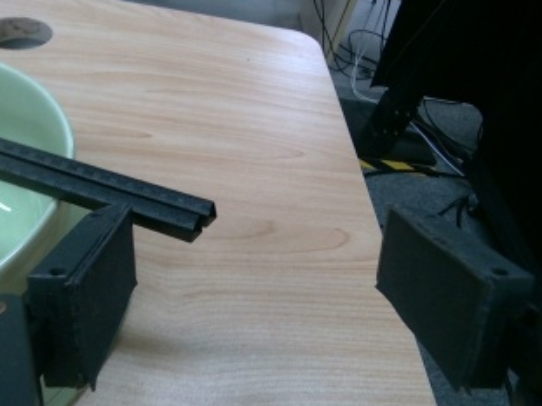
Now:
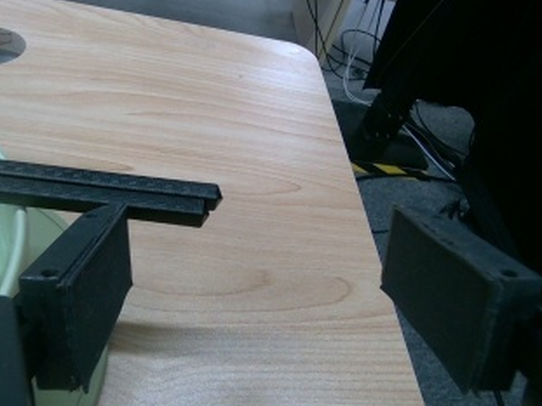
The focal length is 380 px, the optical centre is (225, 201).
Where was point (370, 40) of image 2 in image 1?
[377, 40]
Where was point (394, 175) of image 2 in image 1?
[403, 171]
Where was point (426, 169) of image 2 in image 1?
[434, 166]
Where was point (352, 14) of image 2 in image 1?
[359, 15]
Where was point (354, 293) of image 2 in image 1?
[351, 241]
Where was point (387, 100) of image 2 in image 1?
[394, 97]
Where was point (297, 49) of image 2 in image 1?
[301, 37]
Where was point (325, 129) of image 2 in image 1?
[327, 106]
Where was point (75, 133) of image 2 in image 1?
[100, 106]
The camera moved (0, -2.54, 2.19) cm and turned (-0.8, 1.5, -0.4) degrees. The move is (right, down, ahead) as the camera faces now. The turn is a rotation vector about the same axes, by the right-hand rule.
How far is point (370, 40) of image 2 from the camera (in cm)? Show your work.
Same point in image 1: (377, 40)
Lens distortion: small
With the camera's turn undone = (377, 40) rotated by (0.8, -1.5, 0.4) degrees = (368, 36)
Shift in y = 36 − 40 = -4 px, too small to triangulate
Depth ≈ 176.8 cm
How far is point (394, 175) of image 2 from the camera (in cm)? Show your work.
Same point in image 1: (403, 171)
Lens distortion: small
With the camera's turn undone = (403, 171) rotated by (0.8, -1.5, 0.4) degrees = (391, 167)
Shift in y = 167 − 175 = -8 px, too small to triangulate
Depth ≈ 119.3 cm
